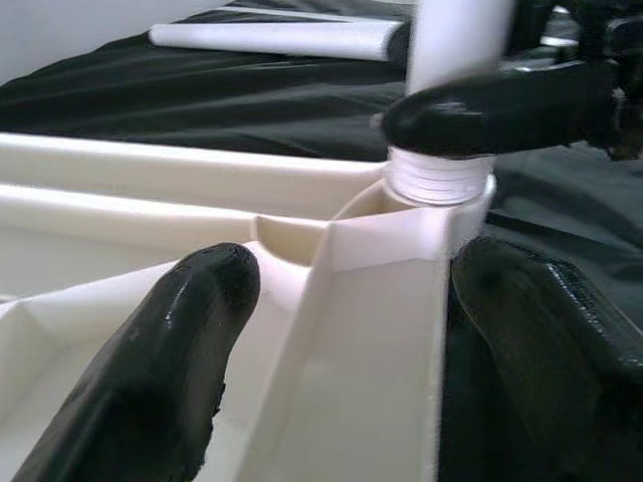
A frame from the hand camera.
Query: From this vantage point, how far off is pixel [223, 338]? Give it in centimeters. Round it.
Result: 8 cm
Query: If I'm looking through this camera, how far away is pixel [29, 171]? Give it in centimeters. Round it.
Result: 25 cm
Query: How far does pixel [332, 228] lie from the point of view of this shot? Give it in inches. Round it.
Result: 7 in
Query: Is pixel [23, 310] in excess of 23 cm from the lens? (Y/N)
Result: N
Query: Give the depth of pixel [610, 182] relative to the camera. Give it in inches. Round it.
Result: 11 in
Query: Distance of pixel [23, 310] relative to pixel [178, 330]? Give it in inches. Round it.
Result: 6 in
